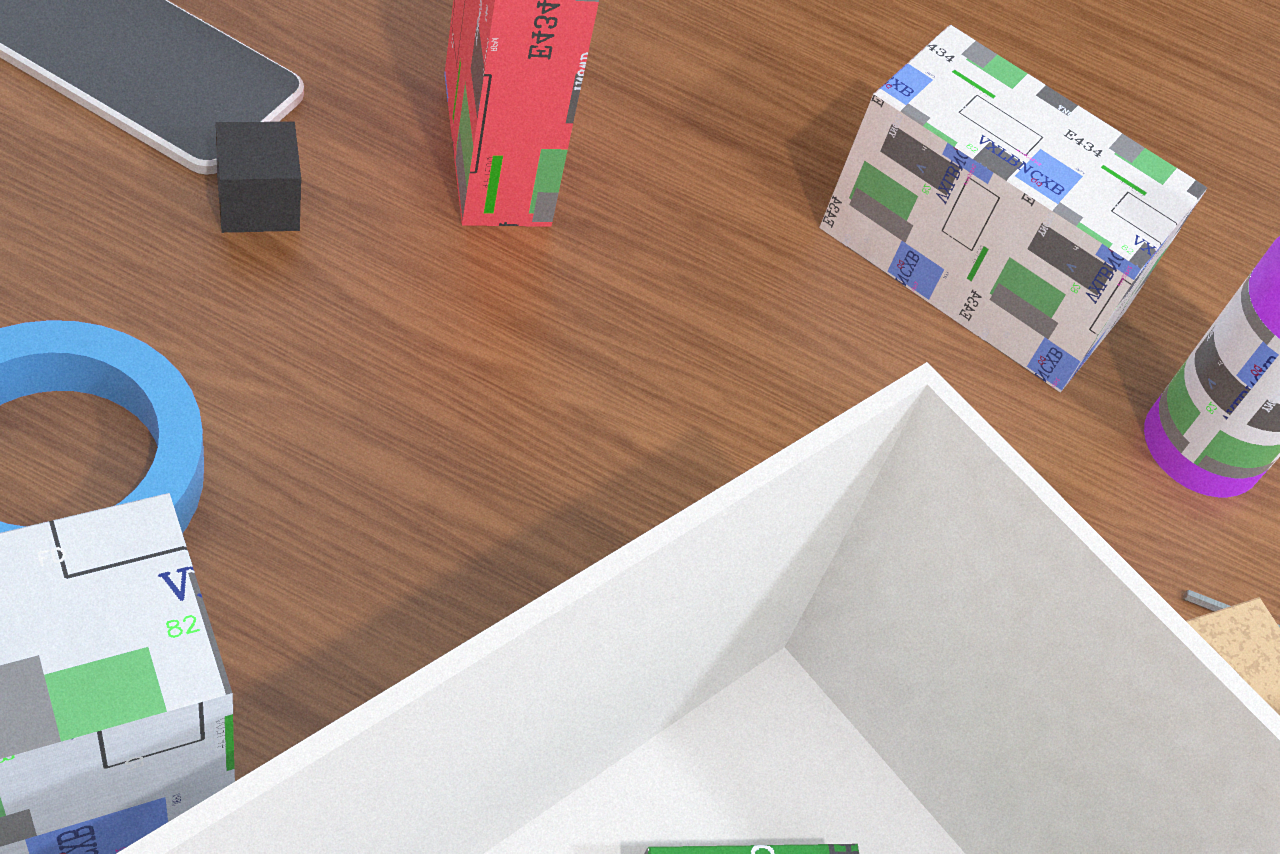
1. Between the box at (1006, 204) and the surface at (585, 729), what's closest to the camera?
Comparing the box at (1006, 204) with the surface at (585, 729), the nearer to the camera is the surface at (585, 729).
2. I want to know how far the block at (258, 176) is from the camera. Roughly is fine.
The distance from the camera to the block at (258, 176) comes out to 67 cm.
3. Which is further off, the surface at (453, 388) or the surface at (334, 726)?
Checking the surface at (453, 388) against the surface at (334, 726), the farther from the camera turns out to be the surface at (453, 388).
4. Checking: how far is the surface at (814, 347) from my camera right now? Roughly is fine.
The surface at (814, 347) appears at a camera distance of 72 cm.
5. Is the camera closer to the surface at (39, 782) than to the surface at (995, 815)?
Yes
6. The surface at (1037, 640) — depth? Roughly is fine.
The picture puts the surface at (1037, 640) at a depth of 51 cm.
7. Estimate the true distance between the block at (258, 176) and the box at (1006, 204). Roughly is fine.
Straight-line distance, the block at (258, 176) to the box at (1006, 204): 31 cm.
